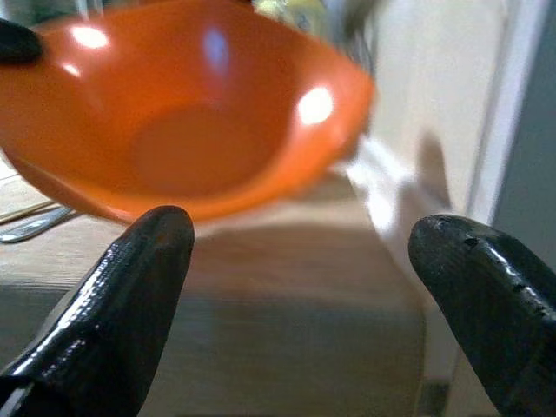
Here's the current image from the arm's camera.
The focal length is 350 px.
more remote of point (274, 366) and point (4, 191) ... Point (4, 191).
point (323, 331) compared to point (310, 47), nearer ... Point (323, 331).
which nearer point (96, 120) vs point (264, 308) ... Point (264, 308).
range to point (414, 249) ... 10.2 cm.
